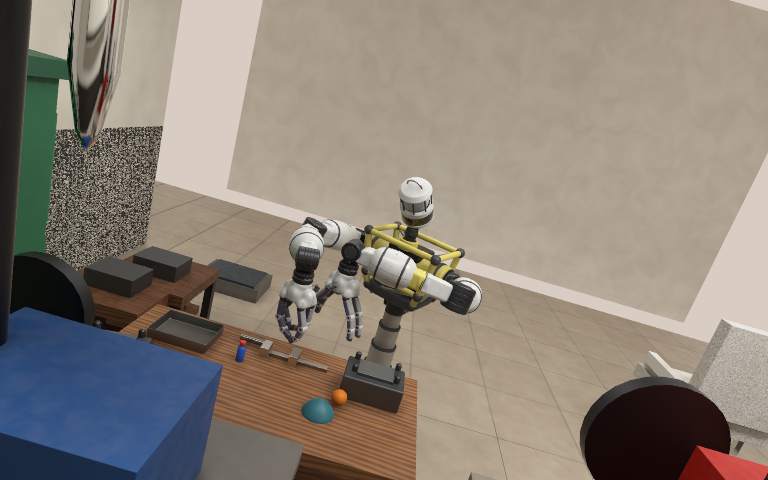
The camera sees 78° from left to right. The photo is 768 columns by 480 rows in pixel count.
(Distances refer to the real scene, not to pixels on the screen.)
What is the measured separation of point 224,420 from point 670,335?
21.368ft

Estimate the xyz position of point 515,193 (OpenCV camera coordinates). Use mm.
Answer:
(1905, -674, 6861)

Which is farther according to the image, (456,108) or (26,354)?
(456,108)

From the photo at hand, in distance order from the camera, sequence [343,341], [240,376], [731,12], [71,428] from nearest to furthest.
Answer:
1. [71,428]
2. [240,376]
3. [343,341]
4. [731,12]

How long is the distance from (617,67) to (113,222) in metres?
6.263

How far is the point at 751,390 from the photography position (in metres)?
2.799

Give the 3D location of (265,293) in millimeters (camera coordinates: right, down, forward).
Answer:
(-1040, 469, 4157)

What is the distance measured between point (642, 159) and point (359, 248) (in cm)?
609.1

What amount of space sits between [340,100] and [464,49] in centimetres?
183.9

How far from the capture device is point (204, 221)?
550.1 centimetres

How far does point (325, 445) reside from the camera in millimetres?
1554

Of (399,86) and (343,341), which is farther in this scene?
(399,86)

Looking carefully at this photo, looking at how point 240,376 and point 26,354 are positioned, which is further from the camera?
point 240,376

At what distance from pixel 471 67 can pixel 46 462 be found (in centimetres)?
654.6

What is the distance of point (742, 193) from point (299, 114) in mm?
6334

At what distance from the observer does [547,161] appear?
671.4 cm

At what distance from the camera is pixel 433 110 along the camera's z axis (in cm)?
666.2

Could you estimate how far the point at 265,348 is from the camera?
1.918 meters

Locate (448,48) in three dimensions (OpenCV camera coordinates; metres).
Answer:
(0.877, -2.605, 6.444)

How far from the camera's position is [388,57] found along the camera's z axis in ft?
21.433

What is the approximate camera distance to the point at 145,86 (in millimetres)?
3734

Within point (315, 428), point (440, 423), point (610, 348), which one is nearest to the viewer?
point (315, 428)

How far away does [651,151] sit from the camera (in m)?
6.572
